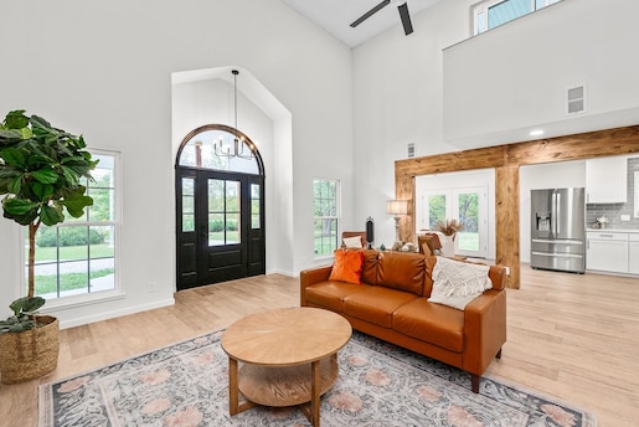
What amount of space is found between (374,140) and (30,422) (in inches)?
257

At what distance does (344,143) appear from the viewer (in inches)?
279

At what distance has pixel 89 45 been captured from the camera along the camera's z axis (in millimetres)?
3708

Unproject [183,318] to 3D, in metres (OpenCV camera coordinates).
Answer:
(-1.70, 1.33, 3.77)

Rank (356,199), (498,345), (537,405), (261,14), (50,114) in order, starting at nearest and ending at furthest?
(537,405)
(498,345)
(50,114)
(261,14)
(356,199)

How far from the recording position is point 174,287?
187 inches

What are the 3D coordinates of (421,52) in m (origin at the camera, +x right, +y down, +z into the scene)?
(2.16, -3.36, 5.93)

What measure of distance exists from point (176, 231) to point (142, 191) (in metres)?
1.24

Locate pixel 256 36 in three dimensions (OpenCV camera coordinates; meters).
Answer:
(-1.12, -3.22, 5.35)

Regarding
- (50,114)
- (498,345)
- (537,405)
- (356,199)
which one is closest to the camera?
(537,405)

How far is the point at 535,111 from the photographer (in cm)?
370

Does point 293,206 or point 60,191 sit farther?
point 293,206

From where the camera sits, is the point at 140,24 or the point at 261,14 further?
the point at 261,14

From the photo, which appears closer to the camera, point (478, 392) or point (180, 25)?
point (478, 392)

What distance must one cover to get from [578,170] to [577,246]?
1.71 metres

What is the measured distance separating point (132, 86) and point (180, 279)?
3.05 m

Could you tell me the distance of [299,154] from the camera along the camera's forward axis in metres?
6.08

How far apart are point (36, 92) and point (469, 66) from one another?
5.58 m

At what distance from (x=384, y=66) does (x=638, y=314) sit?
20.2 feet

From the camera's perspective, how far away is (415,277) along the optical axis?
303cm

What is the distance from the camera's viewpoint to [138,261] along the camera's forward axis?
13.2ft

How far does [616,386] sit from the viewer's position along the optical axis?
2.07 metres

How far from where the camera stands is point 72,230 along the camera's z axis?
3.64 m
